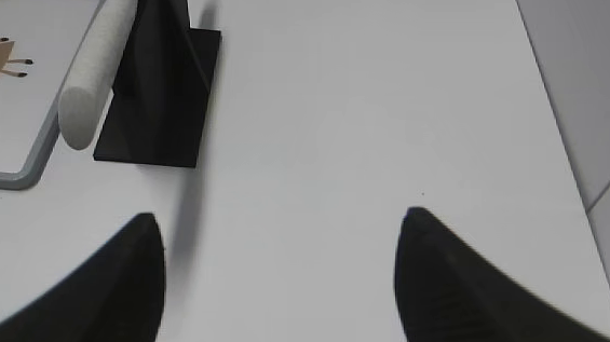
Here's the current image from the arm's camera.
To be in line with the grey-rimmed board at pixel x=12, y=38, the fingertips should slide 0.23 meters left.
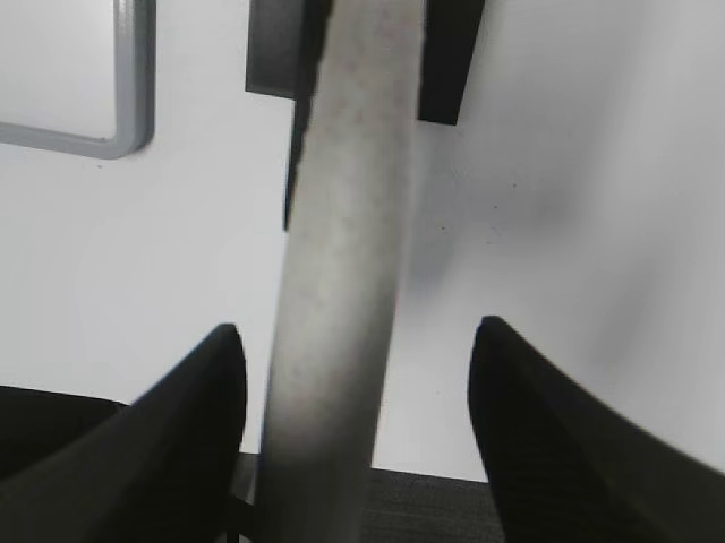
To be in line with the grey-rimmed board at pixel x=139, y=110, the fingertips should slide 0.08 meters left.
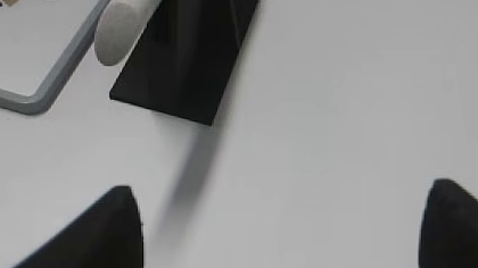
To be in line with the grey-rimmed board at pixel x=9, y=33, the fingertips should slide 0.20 meters left.
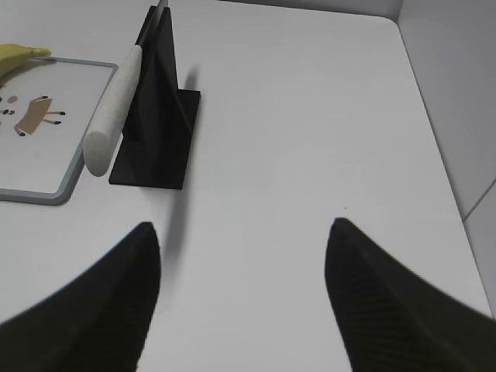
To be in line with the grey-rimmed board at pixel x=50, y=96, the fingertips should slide 0.23 meters left.
